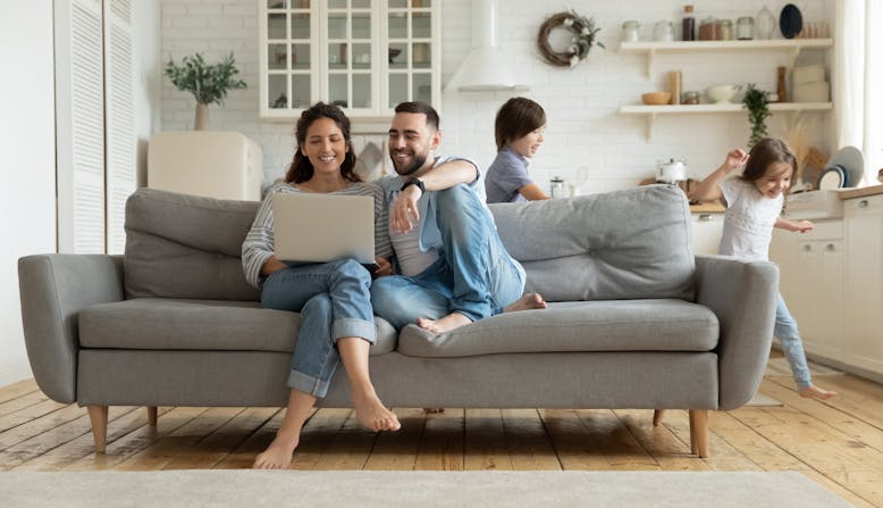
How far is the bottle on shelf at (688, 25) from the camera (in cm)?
605.9
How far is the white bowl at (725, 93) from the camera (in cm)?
601.2
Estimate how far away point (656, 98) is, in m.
6.043
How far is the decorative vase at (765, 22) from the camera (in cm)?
605.5
